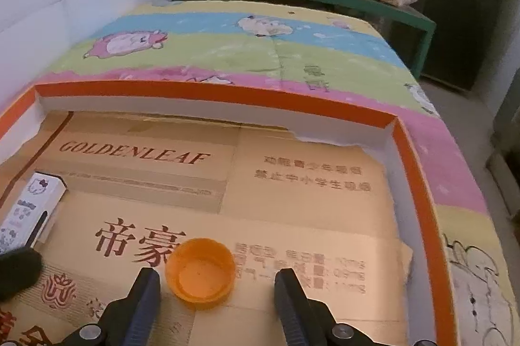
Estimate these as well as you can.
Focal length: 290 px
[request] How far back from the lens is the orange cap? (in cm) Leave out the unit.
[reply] 13.0
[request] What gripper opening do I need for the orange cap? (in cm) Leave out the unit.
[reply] 3.1
